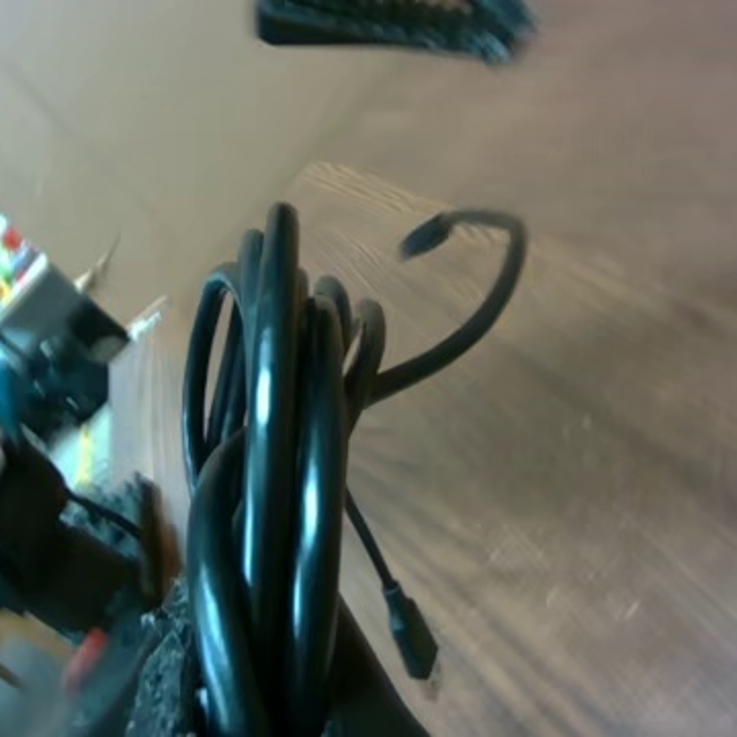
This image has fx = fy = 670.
fingertips—the plug near [418, 647] distance?
24.2 cm

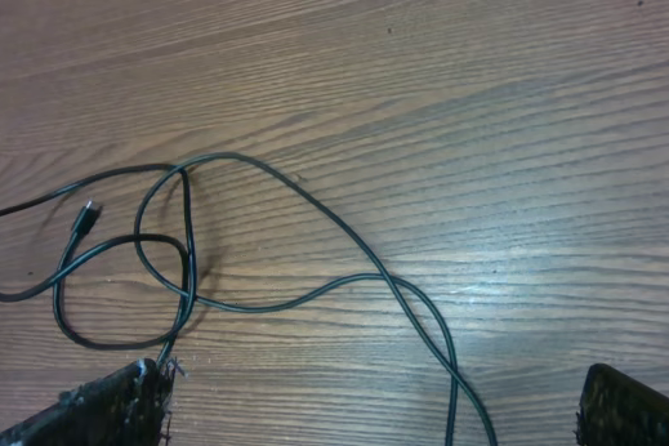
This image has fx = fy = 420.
fingertips—the small plug distance?
36.1 cm

